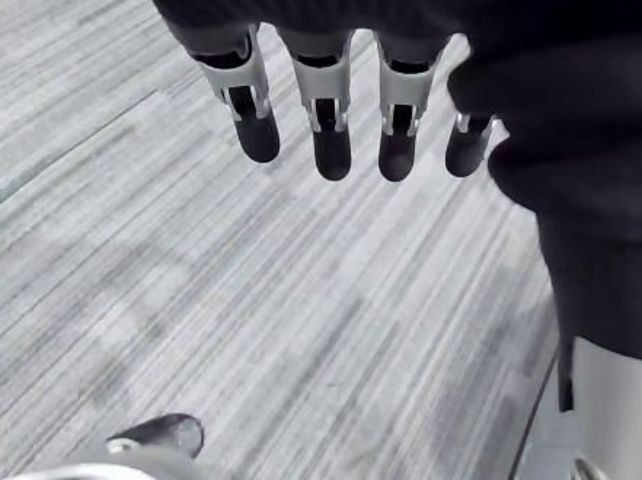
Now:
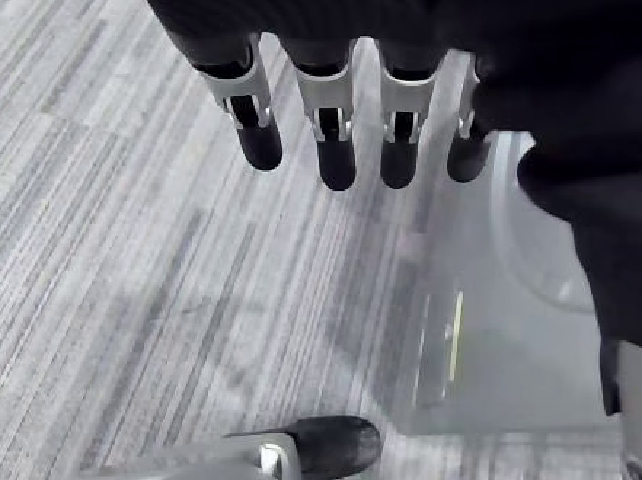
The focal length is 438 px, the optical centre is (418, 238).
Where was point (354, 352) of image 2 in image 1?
[451, 470]
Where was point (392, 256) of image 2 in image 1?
[499, 390]
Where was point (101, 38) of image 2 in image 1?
hidden
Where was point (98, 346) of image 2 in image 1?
[259, 395]
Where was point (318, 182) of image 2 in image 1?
[454, 301]
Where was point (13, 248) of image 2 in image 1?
[219, 283]
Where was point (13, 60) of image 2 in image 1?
hidden
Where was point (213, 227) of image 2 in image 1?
[368, 315]
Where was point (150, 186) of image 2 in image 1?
[331, 263]
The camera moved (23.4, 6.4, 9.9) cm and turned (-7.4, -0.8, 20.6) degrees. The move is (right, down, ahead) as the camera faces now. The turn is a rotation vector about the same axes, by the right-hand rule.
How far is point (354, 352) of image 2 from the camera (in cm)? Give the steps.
Same point in image 1: (451, 470)
Lens distortion: small
With the camera's turn undone = (451, 470) rotated by (7.4, 0.8, -20.6) degrees = (521, 378)
Parallax in x = 521 - 354 = 167 px
Pixels from centre = 521 - 418 = 103 px
Depth = (focal length * move right - pixels from centre * move ahead) / parallax = (438 * 23.4 - 103 * 9.9) / 167 = (10249.2 - 1019.7) / 167 = 9229.5 / 167 = 55.3 cm
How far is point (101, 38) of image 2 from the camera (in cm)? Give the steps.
Same point in image 1: hidden, so can't triangulate
Estimated depth ≈ 64.6 cm
